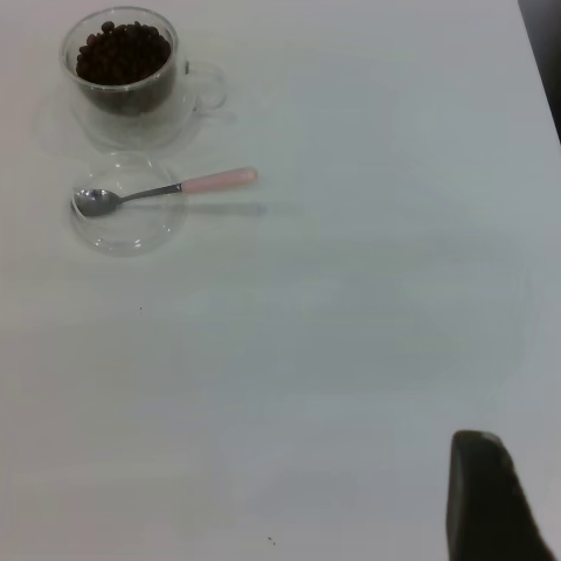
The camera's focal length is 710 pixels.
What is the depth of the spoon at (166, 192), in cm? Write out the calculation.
Physical span: about 13.8 cm
Opposite edges: (75, 205), (253, 181)
Span in the image = sqrt((253 - 75)^2 + (205 - 181)^2) = 180 px
Distance from the camera = focal length * physical span / span in the image = 710 * 13.8 / 180 = 54.4 cm
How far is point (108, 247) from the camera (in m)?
0.537
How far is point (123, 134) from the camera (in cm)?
58.2
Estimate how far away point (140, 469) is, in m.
0.459
